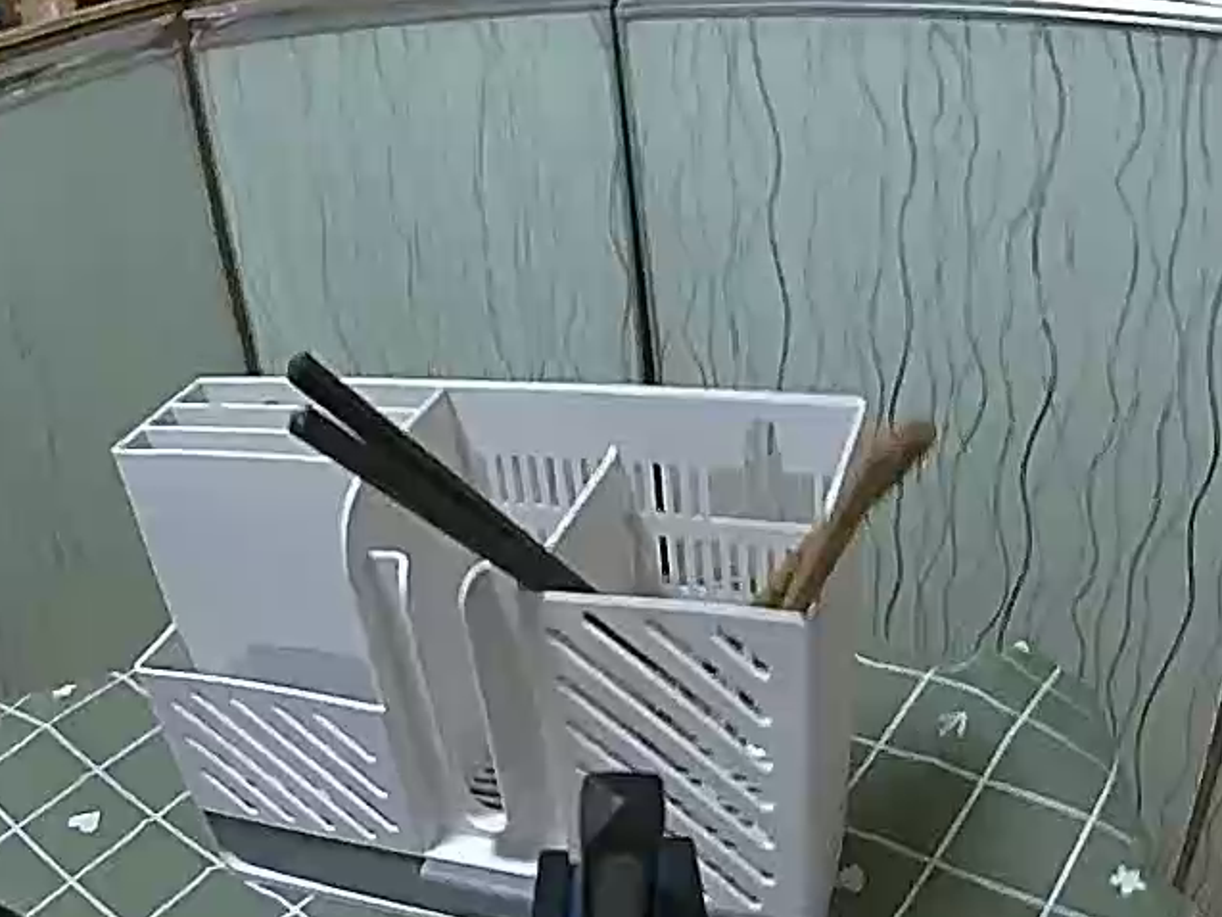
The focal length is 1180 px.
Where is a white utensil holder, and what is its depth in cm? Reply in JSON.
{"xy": [382, 716], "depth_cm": 36.9}
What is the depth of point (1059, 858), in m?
0.43
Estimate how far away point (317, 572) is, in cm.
37.6
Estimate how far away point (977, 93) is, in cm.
62.6
